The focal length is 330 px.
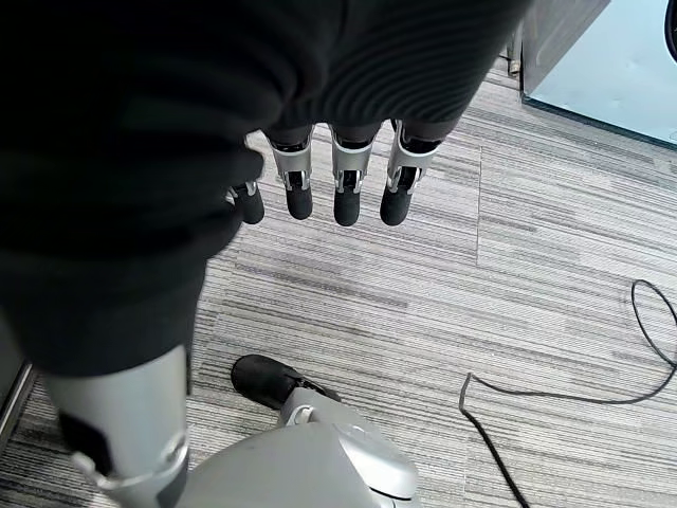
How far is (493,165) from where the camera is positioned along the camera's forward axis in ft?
2.400

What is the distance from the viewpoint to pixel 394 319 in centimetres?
59.1

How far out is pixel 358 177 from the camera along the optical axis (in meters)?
0.176

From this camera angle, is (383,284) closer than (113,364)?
No

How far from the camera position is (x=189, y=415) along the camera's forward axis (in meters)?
0.498

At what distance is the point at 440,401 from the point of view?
0.559m

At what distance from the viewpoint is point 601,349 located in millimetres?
631

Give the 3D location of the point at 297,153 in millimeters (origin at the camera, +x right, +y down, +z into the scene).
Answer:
(-11, -52, 147)

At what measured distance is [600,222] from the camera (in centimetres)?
72.5

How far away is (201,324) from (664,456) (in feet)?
2.776

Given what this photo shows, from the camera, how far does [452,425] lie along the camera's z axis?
54.9 centimetres

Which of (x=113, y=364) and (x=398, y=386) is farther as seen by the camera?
(x=398, y=386)

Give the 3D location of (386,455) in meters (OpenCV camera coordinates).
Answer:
(0.056, 0.162, 0.294)

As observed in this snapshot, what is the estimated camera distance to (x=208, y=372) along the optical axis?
0.518 m

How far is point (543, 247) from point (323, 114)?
749mm

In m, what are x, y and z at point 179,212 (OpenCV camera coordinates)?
(-0.023, -0.009, 0.053)

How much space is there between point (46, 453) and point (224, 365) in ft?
0.846

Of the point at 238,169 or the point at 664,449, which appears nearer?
the point at 238,169

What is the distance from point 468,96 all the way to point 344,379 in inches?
20.25

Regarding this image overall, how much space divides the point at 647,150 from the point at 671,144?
0.225ft

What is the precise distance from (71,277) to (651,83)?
1050 mm

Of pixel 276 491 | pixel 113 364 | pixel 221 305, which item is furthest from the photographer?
pixel 221 305

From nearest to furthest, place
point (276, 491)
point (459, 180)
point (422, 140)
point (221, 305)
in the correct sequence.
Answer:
point (422, 140), point (276, 491), point (221, 305), point (459, 180)
